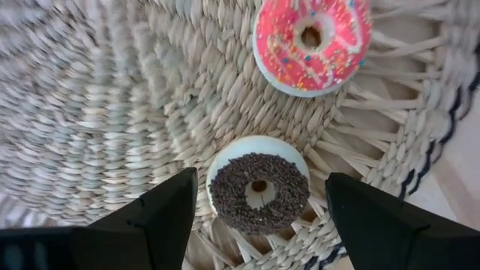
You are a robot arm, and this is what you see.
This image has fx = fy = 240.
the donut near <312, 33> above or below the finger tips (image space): above
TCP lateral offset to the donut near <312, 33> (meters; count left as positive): -0.018
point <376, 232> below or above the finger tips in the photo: below
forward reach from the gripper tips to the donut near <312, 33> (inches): 0.4
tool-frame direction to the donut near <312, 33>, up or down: up
